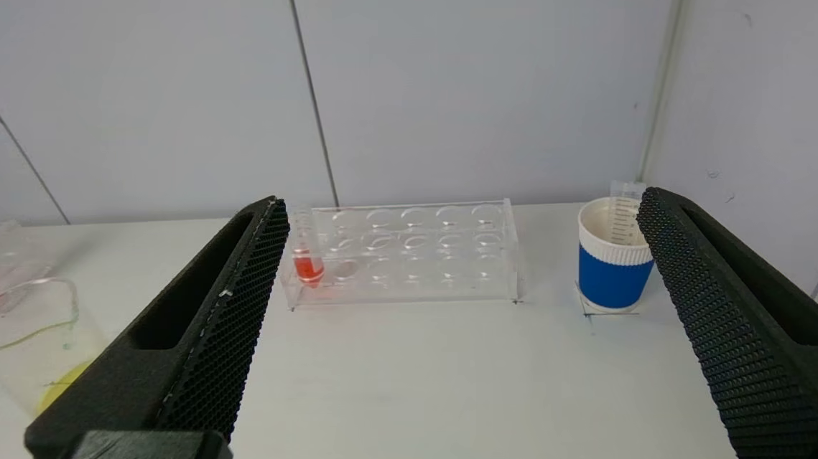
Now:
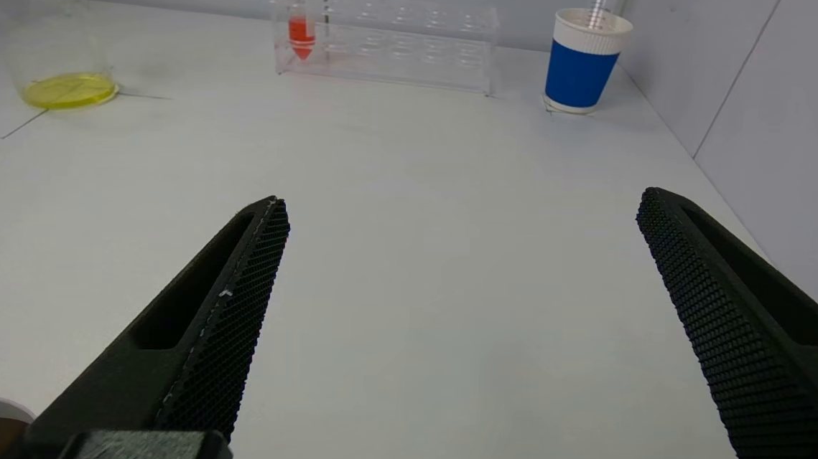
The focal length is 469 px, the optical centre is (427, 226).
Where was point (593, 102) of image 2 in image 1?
[633, 302]
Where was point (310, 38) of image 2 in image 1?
[318, 272]
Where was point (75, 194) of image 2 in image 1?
out of view
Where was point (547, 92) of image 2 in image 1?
[582, 290]
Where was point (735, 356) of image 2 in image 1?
on the gripper
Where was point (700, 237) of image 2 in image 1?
on the gripper
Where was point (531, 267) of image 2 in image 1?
out of view
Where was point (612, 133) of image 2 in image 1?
[663, 339]
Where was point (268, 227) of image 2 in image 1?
on the gripper
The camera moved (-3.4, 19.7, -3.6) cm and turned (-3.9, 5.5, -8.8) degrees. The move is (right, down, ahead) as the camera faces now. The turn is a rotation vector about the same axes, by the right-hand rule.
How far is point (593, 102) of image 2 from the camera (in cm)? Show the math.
Match in image 1: (633, 302)
Lens distortion: small
Without the rotation = (633, 302) rotated by (3.9, -5.5, 8.8) degrees = (569, 293)
Disparity in y = 293 - 102 = 191 px
Pixels from centre = 293 - 226 = 67 px
Depth = (focal length * move down - pixels from centre * move ahead) / disparity = (469 * 19.7 - 67 * (-3.6)) / 191 = (9239.3 - (-241.2)) / 191 = 9480.5 / 191 = 49.6 cm
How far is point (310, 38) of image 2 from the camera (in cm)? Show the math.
Match in image 1: (318, 272)
Lens distortion: small
Without the rotation = (318, 272) rotated by (3.9, -5.5, 8.8) degrees = (266, 220)
Disparity in y = 220 - 38 = 182 px
Pixels from centre = 220 - 226 = -6 px
Depth = (focal length * move down - pixels from centre * move ahead) / disparity = (469 * 19.7 - (-6) * (-3.6)) / 182 = (9239.3 - 21.6) / 182 = 9217.7 / 182 = 50.6 cm
